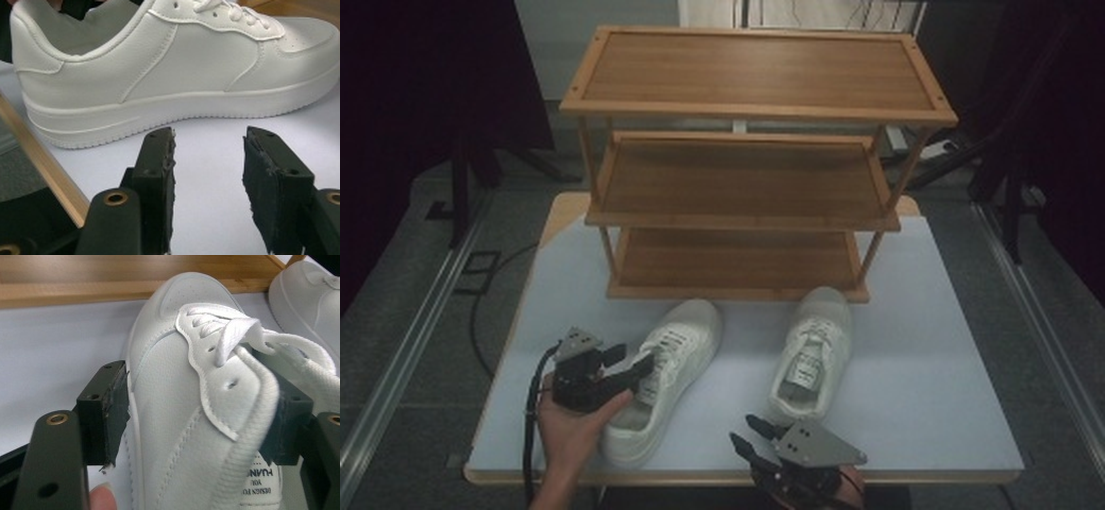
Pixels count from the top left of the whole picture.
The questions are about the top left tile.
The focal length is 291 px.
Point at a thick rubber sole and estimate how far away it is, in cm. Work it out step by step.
Location: (170, 111)
Opposite edges: (34, 125), (326, 91)
Size in the image = sqrt((326 - 34)^2 + (125 - 91)^2) = 294 px
True size ≈ 25.0 cm
Depth = focal length * true size / size in the image = 291 * 25.0 / 294 = 24.7 cm
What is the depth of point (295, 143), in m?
0.233
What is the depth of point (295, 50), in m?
0.229
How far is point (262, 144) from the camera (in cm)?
9.2
